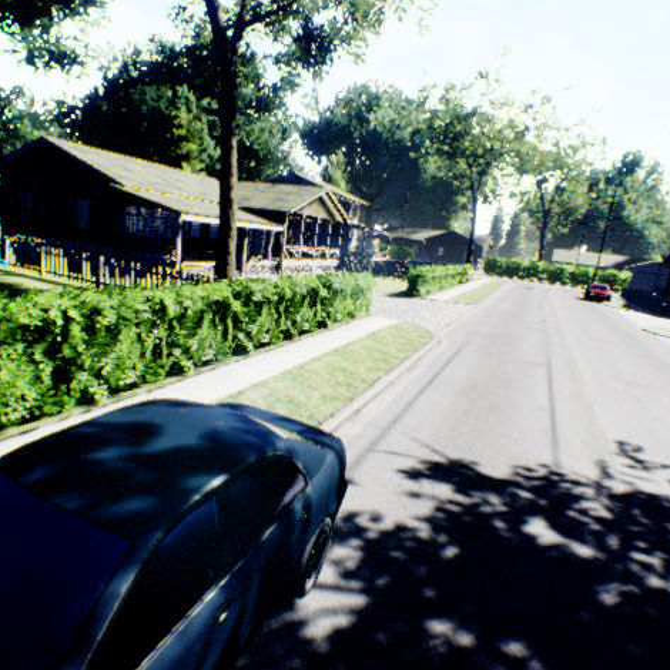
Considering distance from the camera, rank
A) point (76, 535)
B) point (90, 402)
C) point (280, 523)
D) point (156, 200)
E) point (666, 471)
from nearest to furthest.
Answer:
1. point (76, 535)
2. point (280, 523)
3. point (90, 402)
4. point (666, 471)
5. point (156, 200)

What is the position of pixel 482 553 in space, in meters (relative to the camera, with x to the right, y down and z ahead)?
(1.60, 2.39, 5.09)

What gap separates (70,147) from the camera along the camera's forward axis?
25.3m

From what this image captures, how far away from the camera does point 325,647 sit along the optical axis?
12.0ft

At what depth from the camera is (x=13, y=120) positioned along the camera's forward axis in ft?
246

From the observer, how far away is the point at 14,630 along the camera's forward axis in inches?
78.9

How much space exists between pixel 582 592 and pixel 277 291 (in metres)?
9.35

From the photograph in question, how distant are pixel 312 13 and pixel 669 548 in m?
16.9

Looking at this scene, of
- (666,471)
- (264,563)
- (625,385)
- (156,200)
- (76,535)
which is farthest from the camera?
(156,200)

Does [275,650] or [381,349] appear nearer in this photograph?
[275,650]

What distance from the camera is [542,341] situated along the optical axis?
18931 millimetres

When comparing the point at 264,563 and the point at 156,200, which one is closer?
the point at 264,563

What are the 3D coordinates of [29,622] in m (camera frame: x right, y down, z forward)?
(-1.39, 1.30, 2.03)

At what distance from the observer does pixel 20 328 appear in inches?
233

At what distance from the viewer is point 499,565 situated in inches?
195

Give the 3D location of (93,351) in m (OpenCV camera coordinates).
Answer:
(-3.89, 0.26, 7.18)

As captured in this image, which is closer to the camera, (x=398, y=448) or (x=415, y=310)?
(x=398, y=448)

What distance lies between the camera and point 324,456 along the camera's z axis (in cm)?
432

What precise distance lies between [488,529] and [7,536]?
494 cm

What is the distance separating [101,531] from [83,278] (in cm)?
1882

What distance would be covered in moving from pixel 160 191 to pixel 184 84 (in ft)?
153

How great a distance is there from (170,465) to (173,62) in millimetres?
71195

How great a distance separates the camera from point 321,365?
1108 cm
